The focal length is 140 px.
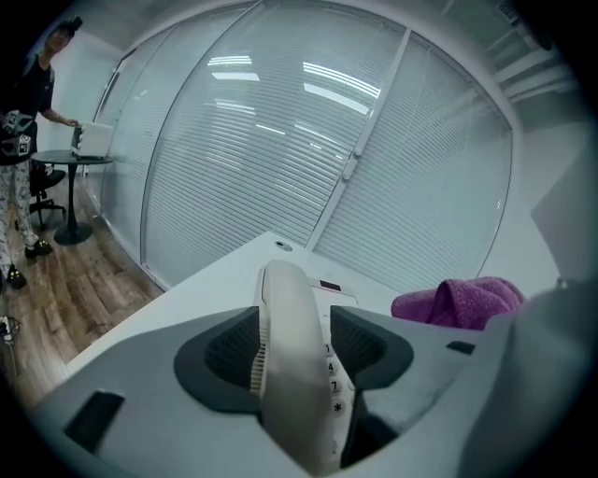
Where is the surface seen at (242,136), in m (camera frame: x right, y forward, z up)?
(-0.245, 0.516, 0.439)

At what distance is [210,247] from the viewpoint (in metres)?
0.651

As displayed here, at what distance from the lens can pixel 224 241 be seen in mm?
631

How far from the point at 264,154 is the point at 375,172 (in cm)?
45.5

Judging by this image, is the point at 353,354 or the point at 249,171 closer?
the point at 353,354

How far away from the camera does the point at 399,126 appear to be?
1.445ft

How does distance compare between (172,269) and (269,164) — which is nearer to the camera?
(269,164)

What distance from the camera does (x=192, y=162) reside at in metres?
0.563

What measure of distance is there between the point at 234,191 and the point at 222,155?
18.5cm

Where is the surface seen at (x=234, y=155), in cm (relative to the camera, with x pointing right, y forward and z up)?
(-27.9, 53.8, 35.9)

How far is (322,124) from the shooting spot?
47.5 cm

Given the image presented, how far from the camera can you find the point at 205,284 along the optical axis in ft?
0.621

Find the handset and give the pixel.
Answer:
[287,300]

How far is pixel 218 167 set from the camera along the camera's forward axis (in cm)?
55.7

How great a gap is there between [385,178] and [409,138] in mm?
237

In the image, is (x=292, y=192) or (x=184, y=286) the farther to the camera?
(x=292, y=192)

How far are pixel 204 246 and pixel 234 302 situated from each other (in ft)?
2.027

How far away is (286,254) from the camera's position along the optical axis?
0.445m
